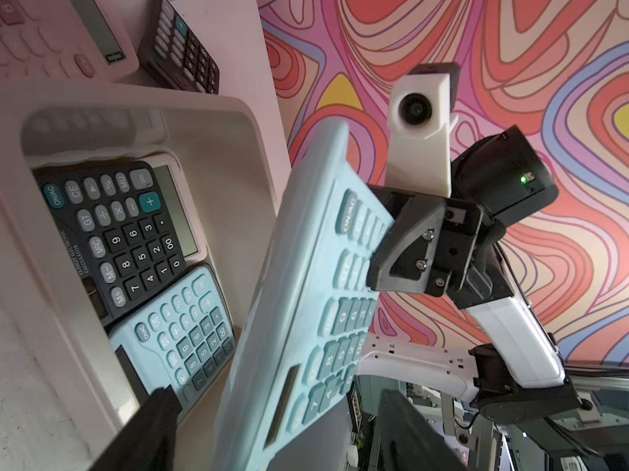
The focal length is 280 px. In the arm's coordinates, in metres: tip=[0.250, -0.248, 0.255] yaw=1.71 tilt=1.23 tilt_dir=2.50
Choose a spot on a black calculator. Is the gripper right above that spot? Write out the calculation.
Black calculator: at (125, 235)
Where the gripper would land: (113, 382)
Gap right in the image ≈ 0.050 m
Gap up in the image ≈ 0.098 m
Image right, in the arm's axes = (cos(yaw), sin(yaw)) = (cos(1.71), sin(1.71)) = (-0.139, 0.990)
Image up, in the arm's axes = (-sin(yaw), cos(yaw)) = (-0.990, -0.139)
Move = gap right × image right + gap up × image up = 0.050 × (-0.139, 0.990) + 0.098 × (-0.990, -0.139) = (-0.104, 0.036) m
Goal = tip + move = (0.250, -0.248) + (-0.104, 0.036) = (0.146, -0.212) m
Length of the move = √((-0.104)² + 0.036²) = 0.110 m
Lined up (within 0.02 m)? 0.110 ≥ 0.02, so no
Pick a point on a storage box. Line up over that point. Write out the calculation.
Storage box: at (3, 143)
Where the gripper would land: (113, 382)
Gap right in the image ≈ -0.059 m
Gap up in the image ≈ 0.089 m
Image right, in the arm's axes = (cos(yaw), sin(yaw)) = (cos(1.71), sin(1.71)) = (-0.139, 0.990)
Image up, in the arm's axes = (-sin(yaw), cos(yaw)) = (-0.990, -0.139)
Move = gap right × image right + gap up × image up = -0.059 × (-0.139, 0.990) + 0.089 × (-0.990, -0.139) = (-0.080, -0.071) m
Goal = tip + move = (0.250, -0.248) + (-0.080, -0.071) = (0.170, -0.319) m
Length of the move = √((-0.080)² + (-0.071)²) = 0.107 m
Lined up to begin with (within 0.02 m)? 0.107 ≥ 0.02, so no
